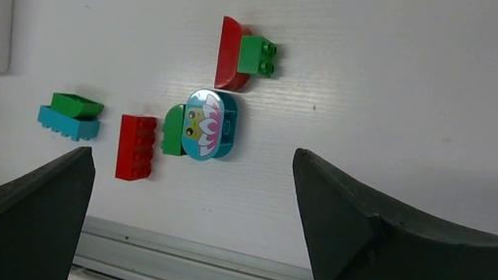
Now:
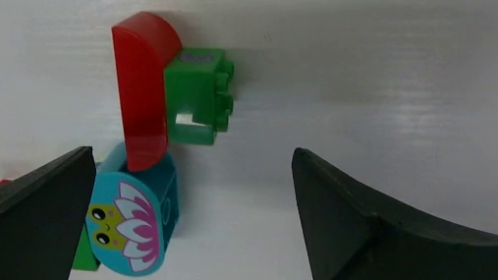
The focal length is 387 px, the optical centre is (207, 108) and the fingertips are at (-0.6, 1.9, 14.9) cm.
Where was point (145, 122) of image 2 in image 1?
[228, 62]
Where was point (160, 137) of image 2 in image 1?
[233, 70]
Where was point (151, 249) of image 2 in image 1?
[213, 139]
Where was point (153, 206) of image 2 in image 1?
[221, 111]
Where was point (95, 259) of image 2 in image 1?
[181, 148]
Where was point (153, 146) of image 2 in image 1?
[228, 76]
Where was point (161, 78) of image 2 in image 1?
[240, 39]
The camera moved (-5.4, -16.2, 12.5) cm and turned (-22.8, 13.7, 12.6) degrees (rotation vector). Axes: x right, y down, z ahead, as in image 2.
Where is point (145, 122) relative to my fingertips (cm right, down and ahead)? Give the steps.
Same point in image 1: (228, 62)
Lens distortion: small
Corrected for the turn = (228, 62) rotated by (22.8, -13.7, -12.6) degrees = (99, -107)
Disparity in y = -107 - 122 = -229 px
Pixels from centre = -107 - 108 = -215 px
Depth = (focal length * move down - pixels from centre * move ahead) / disparity = (387 * (-16.2) - (-215) * 12.5) / (-229) = (-6269.4 - (-2687.5)) / (-229) = -3581.9 / (-229) = 15.6 cm
Right of the camera = (x - centre x) * depth / focal length = (145 - 207) * 15.6 / 387 = -2.5 cm
Down from the camera = (y - centre y) * depth / focal length = (122 - 108) * 15.6 / 387 = 0.6 cm
From the fingertips = (right, down, depth) - fingertips = (-2.5, 0.6, 15.6) - (-0.6, 1.9, 14.9) = (-1.9, -1.3, 0.7) cm
Between the fingers? maybe
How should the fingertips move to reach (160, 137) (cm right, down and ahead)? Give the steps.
Same point in image 1: (233, 70)
Lens distortion: small
Corrected for the turn = (233, 70) rotated by (22.8, -13.7, -12.6) degrees = (107, -97)
Disparity in y = -97 - 137 = -234 px
Pixels from centre = -97 - 108 = -205 px
Depth = (focal length * move down - pixels from centre * move ahead) / disparity = (387 * (-16.2) - (-205) * 12.5) / (-234) = (-6269.4 - (-2562.5)) / (-234) = -3706.9 / (-234) = 15.8 cm
Right of the camera = (x - centre x) * depth / focal length = (160 - 207) * 15.8 / 387 = -1.9 cm
Down from the camera = (y - centre y) * depth / focal length = (137 - 108) * 15.8 / 387 = 1.2 cm
From the fingertips = (right, down, depth) - fingertips = (-1.9, 1.2, 15.8) - (-0.6, 1.9, 14.9) = (-1.3, -0.7, 0.9) cm
Between the fingers? maybe
